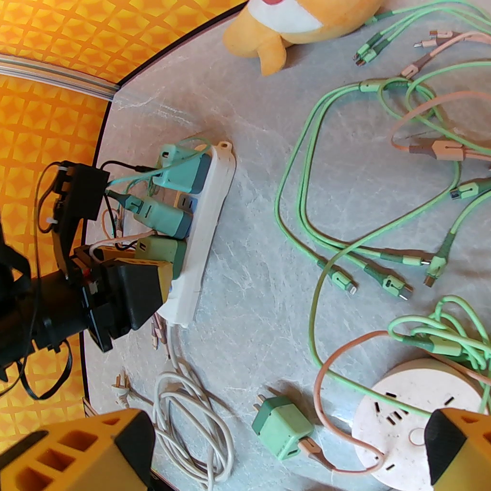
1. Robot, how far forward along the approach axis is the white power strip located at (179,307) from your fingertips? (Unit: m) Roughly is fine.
0.22
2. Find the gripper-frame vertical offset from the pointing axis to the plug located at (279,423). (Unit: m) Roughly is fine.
0.14 down
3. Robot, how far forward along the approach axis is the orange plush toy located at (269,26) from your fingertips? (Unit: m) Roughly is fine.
0.24
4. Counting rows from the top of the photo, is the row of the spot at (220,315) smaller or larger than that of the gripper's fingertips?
smaller
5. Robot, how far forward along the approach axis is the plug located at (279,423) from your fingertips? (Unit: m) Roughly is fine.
0.09
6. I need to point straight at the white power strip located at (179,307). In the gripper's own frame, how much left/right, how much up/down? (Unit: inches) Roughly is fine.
4 to the left, 4 down
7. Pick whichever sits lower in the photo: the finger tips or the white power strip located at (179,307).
the finger tips
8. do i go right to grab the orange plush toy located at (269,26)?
nope
